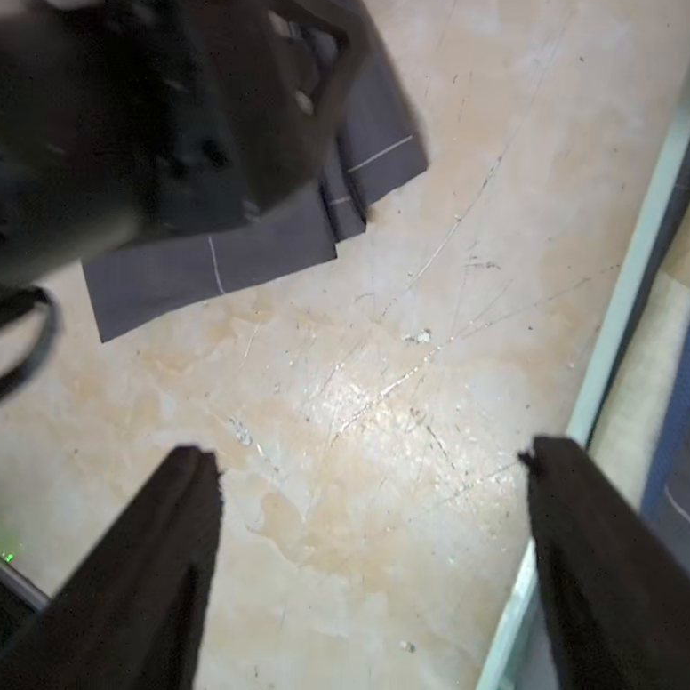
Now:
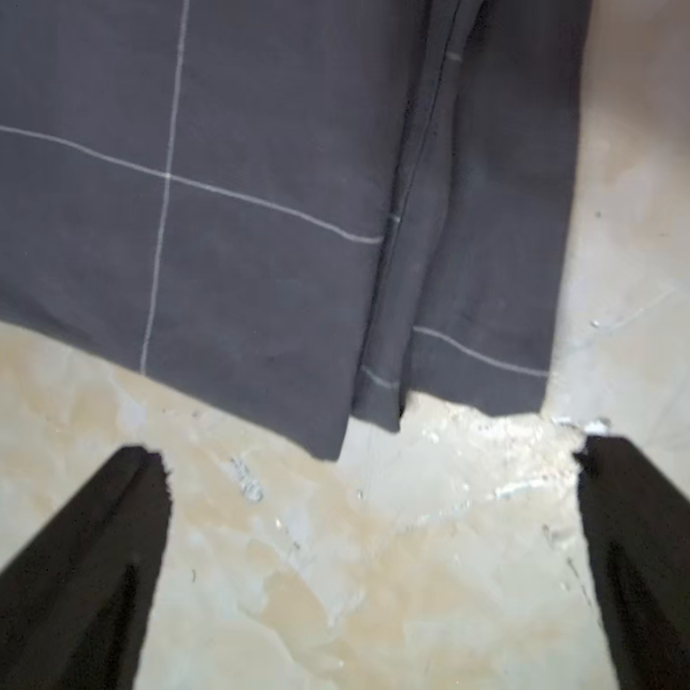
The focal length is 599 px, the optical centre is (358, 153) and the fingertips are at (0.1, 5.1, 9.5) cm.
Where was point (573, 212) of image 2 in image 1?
[385, 215]
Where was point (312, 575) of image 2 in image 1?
[288, 488]
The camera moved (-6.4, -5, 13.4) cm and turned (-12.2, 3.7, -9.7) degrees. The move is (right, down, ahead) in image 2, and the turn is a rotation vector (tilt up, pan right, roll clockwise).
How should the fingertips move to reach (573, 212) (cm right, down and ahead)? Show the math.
Same point in image 1: (385, 215)
Lens distortion: small
Corrected for the turn = (385, 215) rotated by (12.2, -3.7, 9.7) degrees = (346, 88)
Disparity in x = 346 − 573 = -227 px
Pixels from centre = 346 − 358 = -12 px
Depth = (focal length × move right − pixels from centre × move ahead) / disparity = (599 × (-6.4) − (-12) × 13.4) / (-227) = (-3833.6 − (-160.8)) / (-227) = -3672.8 / (-227) = 16.2 cm
Right of the camera = (x − centre x) × depth / focal length = (573 − 358) × 16.2 / 599 = 5.8 cm
Down from the camera = (y − centre y) × depth / focal length = (212 − 153) × 16.2 / 599 = 1.6 cm
Offset = (right, down, depth) − fingertips = (5.8, 1.6, 16.2) − (0.1, 5.1, 9.5) = (5.7, -3.5, 6.7) cm
Between the fingers? no
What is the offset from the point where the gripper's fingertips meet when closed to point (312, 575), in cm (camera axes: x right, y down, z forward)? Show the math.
Same point in image 1: (288, 488)
Lens distortion: small
Corrected for the turn = (288, 488) rotated by (12.2, -3.7, 9.7) degrees = (215, 322)
Disparity in y = 322 − 575 = -253 px
Pixels from centre = 322 − 153 = 169 px
Depth = (focal length × move down − pixels from centre × move ahead) / disparity = (599 × (-5) − 169 × 13.4) / (-253) = (-2995 − 2264.6) / (-253) = -5259.6 / (-253) = 20.8 cm
Right of the camera ≈ -1.6 cm
Down from the camera ≈ 13.7 cm
Offset = (right, down, depth) − fingertips = (-1.6, 13.7, 20.8) − (0.1, 5.1, 9.5) = (-1.7, 8.6, 11.3) cm
Between the fingers? no
